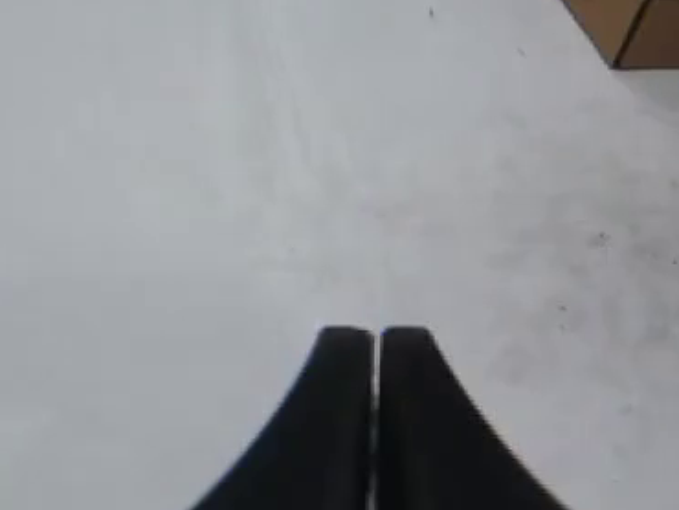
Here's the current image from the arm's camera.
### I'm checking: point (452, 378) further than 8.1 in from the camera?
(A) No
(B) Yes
A

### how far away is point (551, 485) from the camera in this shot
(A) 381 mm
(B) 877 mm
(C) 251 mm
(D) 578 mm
C

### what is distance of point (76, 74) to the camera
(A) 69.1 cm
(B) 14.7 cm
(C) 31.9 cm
C

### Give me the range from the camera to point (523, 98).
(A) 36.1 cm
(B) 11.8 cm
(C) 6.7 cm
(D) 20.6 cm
A

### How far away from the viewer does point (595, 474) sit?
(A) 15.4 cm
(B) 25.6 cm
B

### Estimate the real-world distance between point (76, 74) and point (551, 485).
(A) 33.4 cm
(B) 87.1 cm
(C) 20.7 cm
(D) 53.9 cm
C

